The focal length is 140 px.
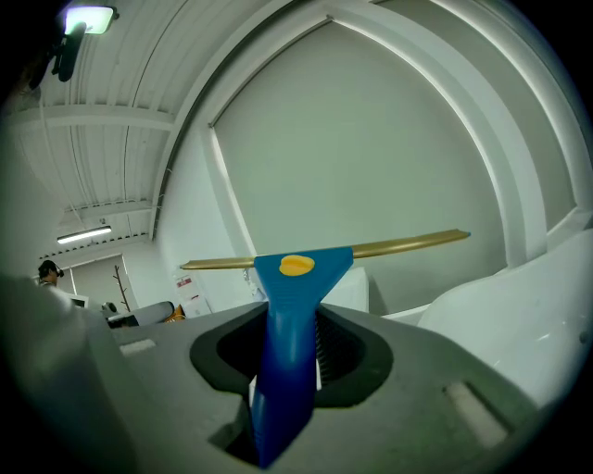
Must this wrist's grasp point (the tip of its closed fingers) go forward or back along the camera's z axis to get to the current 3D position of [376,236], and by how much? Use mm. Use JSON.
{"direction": "forward", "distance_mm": 531}

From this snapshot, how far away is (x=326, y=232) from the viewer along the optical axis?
0.77 meters

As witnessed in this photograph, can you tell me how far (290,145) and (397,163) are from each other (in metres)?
0.60

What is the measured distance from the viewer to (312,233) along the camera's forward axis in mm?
809

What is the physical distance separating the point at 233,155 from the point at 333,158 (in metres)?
0.84

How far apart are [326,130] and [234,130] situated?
2.713ft

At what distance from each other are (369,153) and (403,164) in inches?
6.74

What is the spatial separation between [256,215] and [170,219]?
6.032 feet

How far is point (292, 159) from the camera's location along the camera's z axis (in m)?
0.78

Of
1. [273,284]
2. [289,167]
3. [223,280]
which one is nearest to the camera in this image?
[273,284]

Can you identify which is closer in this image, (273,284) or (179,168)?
(273,284)

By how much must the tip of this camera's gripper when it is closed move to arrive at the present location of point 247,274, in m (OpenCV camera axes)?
(-0.232, 0.137, 0.561)

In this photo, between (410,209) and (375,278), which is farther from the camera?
(375,278)

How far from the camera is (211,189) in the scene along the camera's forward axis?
994 mm

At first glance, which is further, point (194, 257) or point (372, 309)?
point (194, 257)

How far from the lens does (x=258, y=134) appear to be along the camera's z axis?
865 mm

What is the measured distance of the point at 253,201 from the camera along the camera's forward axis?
0.99 m

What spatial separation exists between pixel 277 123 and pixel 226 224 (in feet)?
2.62

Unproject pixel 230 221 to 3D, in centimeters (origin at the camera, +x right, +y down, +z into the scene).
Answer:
(-50.5, -11.6, 101.9)

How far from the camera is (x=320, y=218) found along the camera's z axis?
769 mm

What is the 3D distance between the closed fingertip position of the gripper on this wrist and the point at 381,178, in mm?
709

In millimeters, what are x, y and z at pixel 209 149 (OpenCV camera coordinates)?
(-787, -803, 1043)

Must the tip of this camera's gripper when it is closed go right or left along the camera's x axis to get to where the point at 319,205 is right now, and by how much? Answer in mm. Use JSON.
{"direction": "right", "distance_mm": 137}

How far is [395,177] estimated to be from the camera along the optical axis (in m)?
0.54

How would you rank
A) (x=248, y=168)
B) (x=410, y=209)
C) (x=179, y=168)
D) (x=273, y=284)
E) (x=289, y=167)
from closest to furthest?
1. (x=273, y=284)
2. (x=410, y=209)
3. (x=289, y=167)
4. (x=248, y=168)
5. (x=179, y=168)

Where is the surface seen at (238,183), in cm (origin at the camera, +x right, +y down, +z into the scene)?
(-45.9, -42.7, 104.0)

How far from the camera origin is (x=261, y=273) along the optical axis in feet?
0.35
